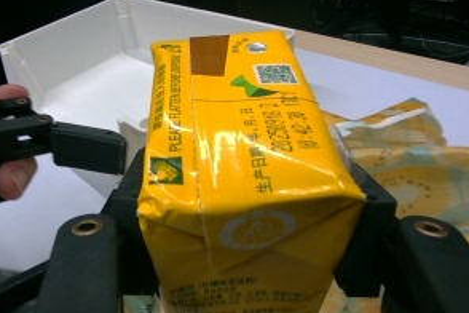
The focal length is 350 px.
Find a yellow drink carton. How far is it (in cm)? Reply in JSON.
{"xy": [241, 187], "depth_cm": 6.5}
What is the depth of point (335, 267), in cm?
7.8
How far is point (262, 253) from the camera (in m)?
0.071
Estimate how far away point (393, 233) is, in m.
0.071
